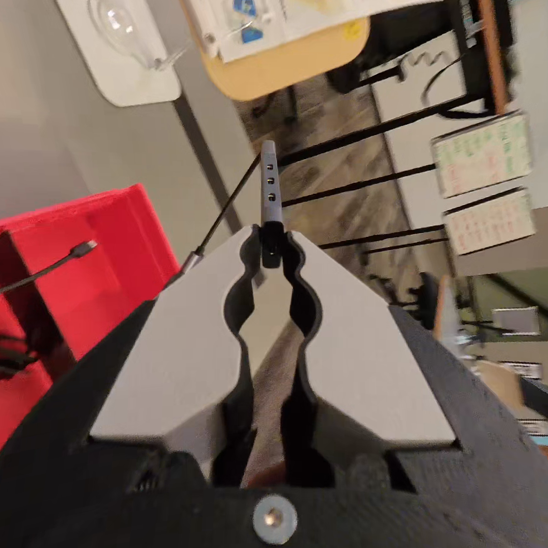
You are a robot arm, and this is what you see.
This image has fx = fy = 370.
The camera is separated from the surface at (105, 421) by 0.066 m.
Comparing the surface at (154, 235) with the surface at (79, 365), the nearer to the camera is the surface at (79, 365).
A straight line from the surface at (523, 129) to the surface at (310, 266) would be 1.634 m long.
The picture puts the surface at (211, 540) at a depth of 0.048 m.
From the viewpoint of this photo, the surface at (310, 266) is 0.109 m away.
The distance from the surface at (211, 540) to the surface at (156, 383) is 0.032 m.
Along the camera's viewing axis, the surface at (156, 383) is 0.073 m out.
The camera is separated from the surface at (523, 129) by 1.352 m.
